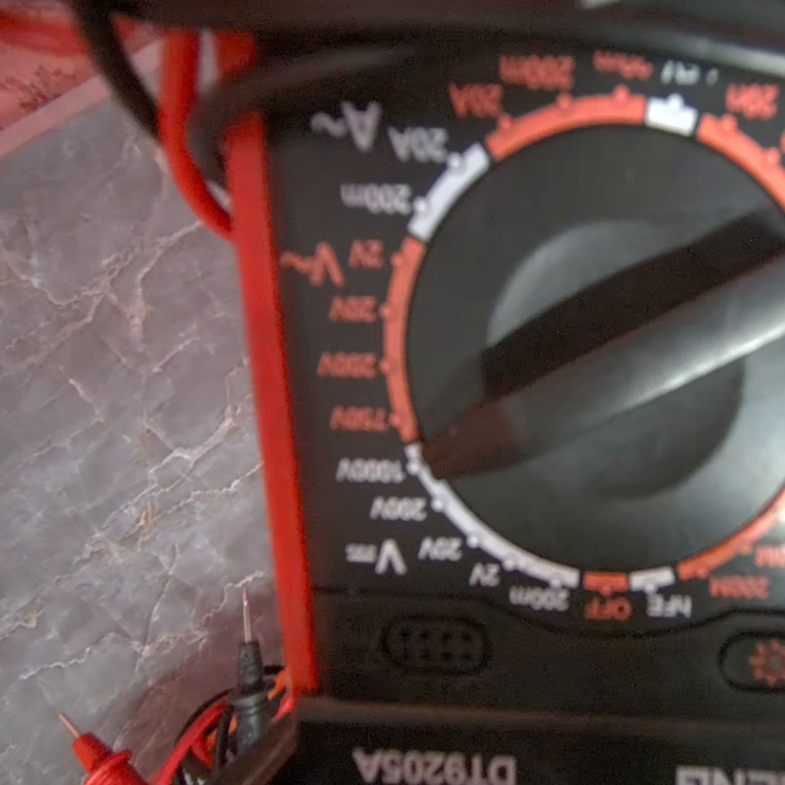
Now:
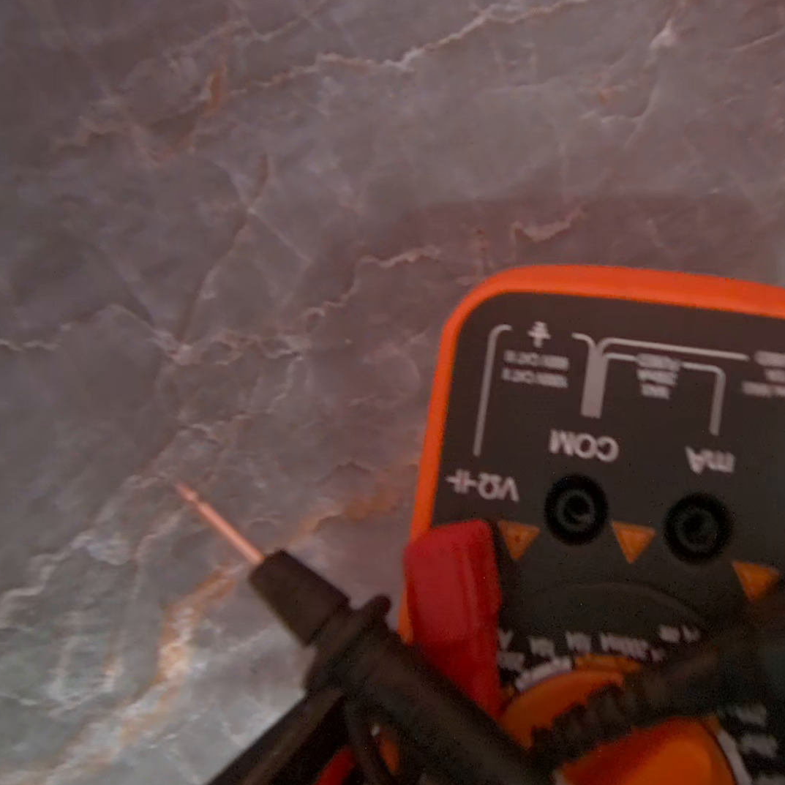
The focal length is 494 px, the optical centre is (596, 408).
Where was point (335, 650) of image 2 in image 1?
moved
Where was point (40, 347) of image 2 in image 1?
[76, 662]
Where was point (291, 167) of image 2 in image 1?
[187, 548]
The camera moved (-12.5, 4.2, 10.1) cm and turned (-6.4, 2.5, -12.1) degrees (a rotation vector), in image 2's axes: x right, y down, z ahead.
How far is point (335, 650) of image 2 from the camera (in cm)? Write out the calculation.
In image 1: it moved, so can't triangulate
Depth ~ 6.3 cm
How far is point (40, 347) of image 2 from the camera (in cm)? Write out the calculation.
In image 1: (76, 662)
Lens distortion: small, but non-square pixels can throw off triangulation
Depth ~ 11.1 cm
